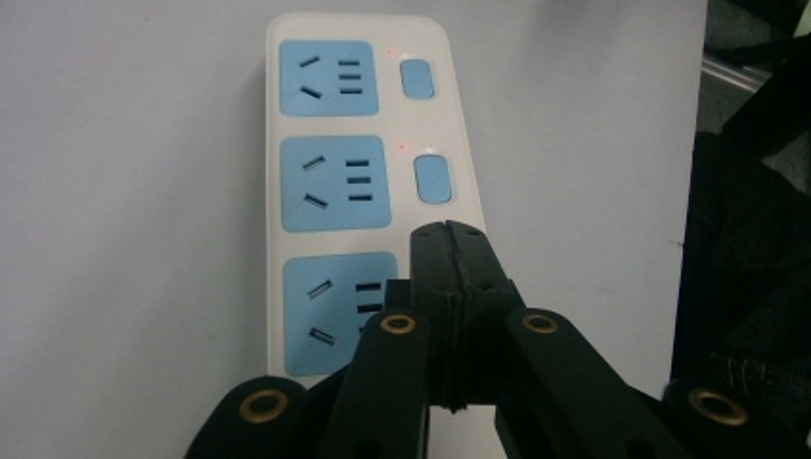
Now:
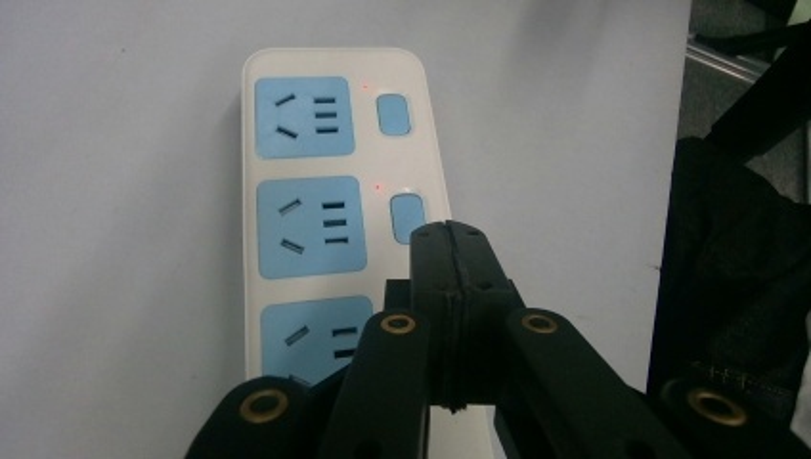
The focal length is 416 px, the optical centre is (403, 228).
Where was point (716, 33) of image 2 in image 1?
[722, 44]
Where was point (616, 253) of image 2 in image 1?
[638, 228]
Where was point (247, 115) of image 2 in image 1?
[271, 75]
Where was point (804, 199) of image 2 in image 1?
out of view
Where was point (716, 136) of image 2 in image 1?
[730, 133]
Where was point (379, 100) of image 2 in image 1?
[403, 65]
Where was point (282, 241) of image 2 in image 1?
[305, 197]
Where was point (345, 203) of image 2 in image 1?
[369, 161]
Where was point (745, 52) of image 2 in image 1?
[751, 63]
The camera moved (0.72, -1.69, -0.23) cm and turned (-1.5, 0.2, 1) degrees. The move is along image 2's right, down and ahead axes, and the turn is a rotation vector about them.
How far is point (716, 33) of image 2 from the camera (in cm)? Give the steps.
Match in image 1: (722, 44)
Lens distortion: small
Corrected for the turn = (722, 44) rotated by (1.5, -0.2, -1) degrees = (720, 26)
Parallax in y = 26 - 33 = -7 px, too small to triangulate
Depth ≈ 109.1 cm
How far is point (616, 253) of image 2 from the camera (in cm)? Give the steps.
Match in image 1: (638, 228)
Lens distortion: small
Corrected for the turn = (638, 228) rotated by (1.5, -0.2, -1) degrees = (636, 213)
Parallax in y = 213 - 253 = -40 px
Pixels from centre = 213 - 228 = -15 px
Depth = (focal length * move down - pixels from centre * move ahead) / parallax = (416 * (-1.69) - (-15) * (-0.23)) / (-40) = (-703.04 - 3.45) / (-40) = -706.49 / (-40) = 17.7 cm
